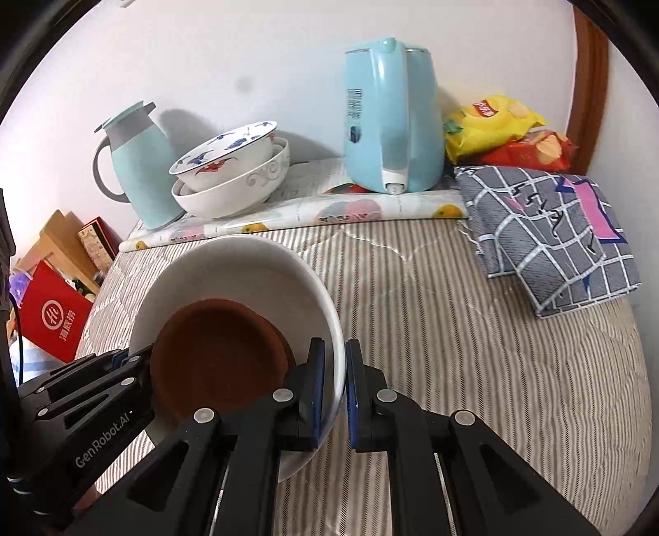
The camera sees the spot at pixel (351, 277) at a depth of 26.6 centimeters.
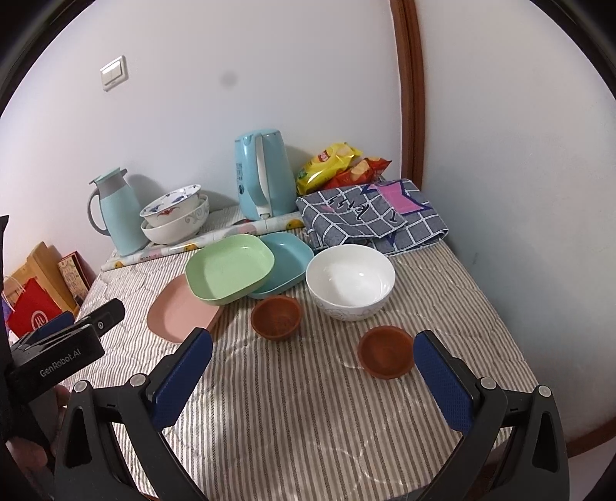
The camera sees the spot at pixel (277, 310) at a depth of 33.9 centimeters.
